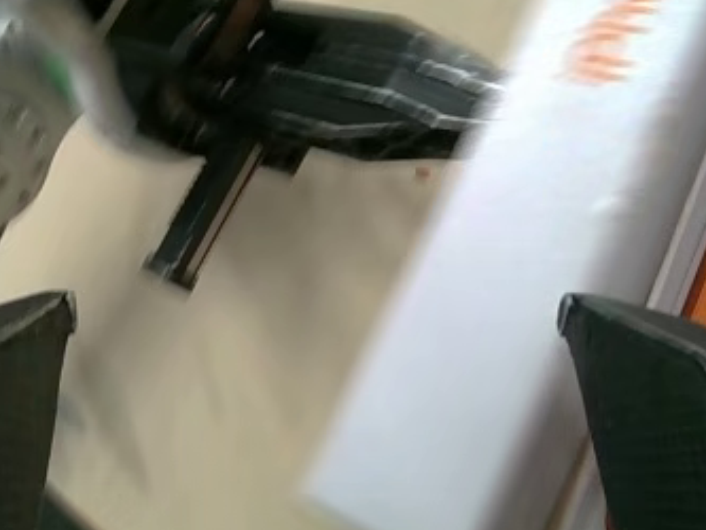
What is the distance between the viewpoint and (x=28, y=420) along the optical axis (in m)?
0.081

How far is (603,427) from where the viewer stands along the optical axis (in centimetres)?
9.7

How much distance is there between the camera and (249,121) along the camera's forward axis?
0.647ft

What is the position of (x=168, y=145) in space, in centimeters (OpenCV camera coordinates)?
(-4.8, -3.1, 21.6)

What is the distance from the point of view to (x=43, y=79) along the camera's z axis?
0.242 m

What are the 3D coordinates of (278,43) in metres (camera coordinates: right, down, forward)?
(-0.018, -0.053, 0.198)

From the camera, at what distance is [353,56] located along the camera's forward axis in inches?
7.24

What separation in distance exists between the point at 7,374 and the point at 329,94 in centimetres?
12.1

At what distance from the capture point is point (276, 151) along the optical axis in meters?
0.218

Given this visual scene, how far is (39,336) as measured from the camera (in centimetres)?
8.7

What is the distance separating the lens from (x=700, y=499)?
7.6cm

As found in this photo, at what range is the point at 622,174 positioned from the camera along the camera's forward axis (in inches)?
5.81

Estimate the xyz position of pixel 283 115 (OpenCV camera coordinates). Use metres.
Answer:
(-0.016, -0.034, 0.187)

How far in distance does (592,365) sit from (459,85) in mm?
86

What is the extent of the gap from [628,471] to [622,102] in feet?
0.268

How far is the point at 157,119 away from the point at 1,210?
84mm

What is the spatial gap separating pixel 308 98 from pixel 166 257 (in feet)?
0.172

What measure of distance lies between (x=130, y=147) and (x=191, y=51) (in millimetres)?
46
